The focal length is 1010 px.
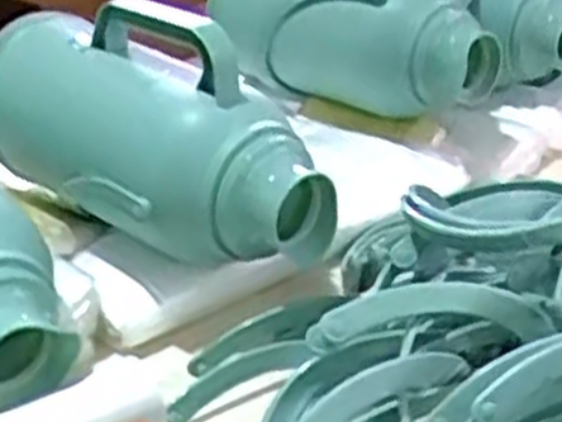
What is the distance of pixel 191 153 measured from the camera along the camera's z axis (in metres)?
0.808

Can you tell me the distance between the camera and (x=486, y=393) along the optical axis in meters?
0.609

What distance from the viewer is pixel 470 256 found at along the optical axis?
0.745 m

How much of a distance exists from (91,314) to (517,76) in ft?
2.033

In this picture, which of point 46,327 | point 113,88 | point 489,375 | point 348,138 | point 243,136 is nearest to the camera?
point 489,375

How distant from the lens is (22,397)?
2.264 ft

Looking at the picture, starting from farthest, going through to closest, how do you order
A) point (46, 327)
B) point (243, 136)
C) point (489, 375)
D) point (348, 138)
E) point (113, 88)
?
1. point (348, 138)
2. point (113, 88)
3. point (243, 136)
4. point (46, 327)
5. point (489, 375)

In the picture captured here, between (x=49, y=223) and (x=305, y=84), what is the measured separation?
1.315ft

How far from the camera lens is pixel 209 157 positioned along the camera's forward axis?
2.609 ft

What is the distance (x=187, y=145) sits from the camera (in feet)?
2.652

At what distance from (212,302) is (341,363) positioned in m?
0.148

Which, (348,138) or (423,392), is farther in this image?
(348,138)

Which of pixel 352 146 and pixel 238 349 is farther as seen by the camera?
pixel 352 146

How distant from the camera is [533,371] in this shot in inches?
24.02

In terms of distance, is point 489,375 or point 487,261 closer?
point 489,375

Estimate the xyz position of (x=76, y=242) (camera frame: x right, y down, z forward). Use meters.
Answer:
(-0.178, 0.028, 0.897)

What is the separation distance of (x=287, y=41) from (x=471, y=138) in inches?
9.18

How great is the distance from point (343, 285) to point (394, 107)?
0.930 feet

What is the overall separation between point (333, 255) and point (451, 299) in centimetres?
23.0

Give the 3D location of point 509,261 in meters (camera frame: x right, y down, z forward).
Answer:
(0.170, 0.038, 0.747)

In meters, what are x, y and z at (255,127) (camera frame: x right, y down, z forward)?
(-0.020, -0.063, 0.780)

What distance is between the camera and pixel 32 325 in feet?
2.236

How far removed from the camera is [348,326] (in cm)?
65.8
